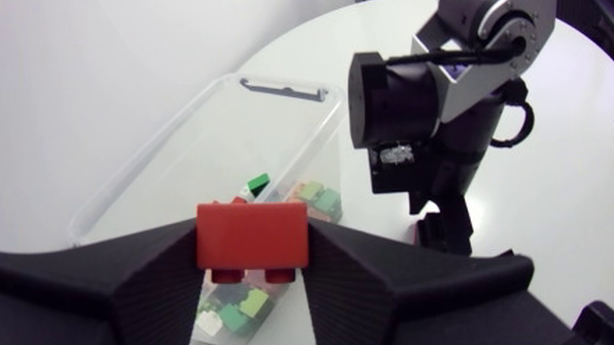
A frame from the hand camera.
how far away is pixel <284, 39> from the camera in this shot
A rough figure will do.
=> 826 mm from the camera.
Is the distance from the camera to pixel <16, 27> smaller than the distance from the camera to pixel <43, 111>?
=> yes
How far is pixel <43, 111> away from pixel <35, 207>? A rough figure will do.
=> approx 177 mm
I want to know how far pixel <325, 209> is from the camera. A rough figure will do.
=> 367 mm from the camera.
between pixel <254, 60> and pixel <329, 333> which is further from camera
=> Pixel <254, 60> is further away.
